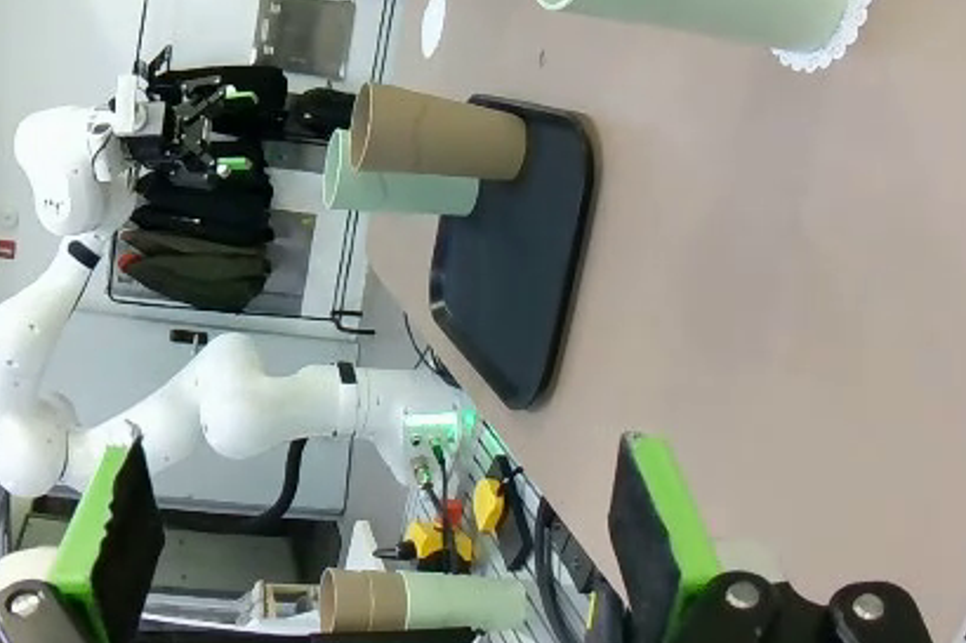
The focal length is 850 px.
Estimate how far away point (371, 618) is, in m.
0.913
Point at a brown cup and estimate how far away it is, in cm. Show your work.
Pixel: (408, 133)
Endpoints: (436, 173), (441, 98)
Size in pixels = sqrt((441 - 436)**2 + (173 - 98)**2) = 75 px
Physical size ~ 7.0 cm
Depth = focal length * physical size / size in pixels = 850 * 7.0 / 75 = 79.3 cm
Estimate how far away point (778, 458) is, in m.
0.416
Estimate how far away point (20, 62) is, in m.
4.289
